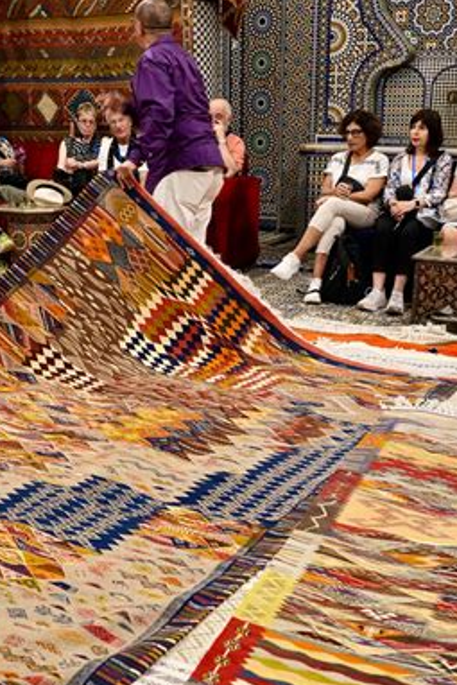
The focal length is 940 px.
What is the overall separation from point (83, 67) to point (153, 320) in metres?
4.76

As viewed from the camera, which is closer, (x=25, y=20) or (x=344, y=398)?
(x=344, y=398)

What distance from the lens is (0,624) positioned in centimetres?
131

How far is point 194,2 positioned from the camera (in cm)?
672

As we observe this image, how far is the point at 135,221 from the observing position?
3096 millimetres

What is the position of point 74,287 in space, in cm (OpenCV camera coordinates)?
(-45, -16, 275)

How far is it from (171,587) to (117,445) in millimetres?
643

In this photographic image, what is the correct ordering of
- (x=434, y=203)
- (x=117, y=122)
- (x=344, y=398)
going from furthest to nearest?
(x=117, y=122) > (x=434, y=203) > (x=344, y=398)

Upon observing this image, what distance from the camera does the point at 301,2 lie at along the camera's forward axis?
715cm

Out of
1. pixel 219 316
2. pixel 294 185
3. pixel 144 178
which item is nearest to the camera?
pixel 219 316

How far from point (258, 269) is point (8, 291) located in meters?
3.97

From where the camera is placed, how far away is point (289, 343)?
3.14m

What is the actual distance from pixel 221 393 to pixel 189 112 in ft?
6.23

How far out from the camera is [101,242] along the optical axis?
9.63 feet

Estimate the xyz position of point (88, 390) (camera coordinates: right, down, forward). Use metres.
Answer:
(-0.37, 0.13, 2.47)

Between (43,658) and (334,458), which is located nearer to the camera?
(43,658)

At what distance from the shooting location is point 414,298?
475 cm

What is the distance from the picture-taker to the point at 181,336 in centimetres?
292

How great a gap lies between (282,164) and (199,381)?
16.8ft

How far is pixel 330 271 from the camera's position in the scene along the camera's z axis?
562cm

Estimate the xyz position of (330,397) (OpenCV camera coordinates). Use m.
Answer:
(0.28, 0.15, 2.59)

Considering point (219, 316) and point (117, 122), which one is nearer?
point (219, 316)

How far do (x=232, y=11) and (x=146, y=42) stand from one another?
3144 mm
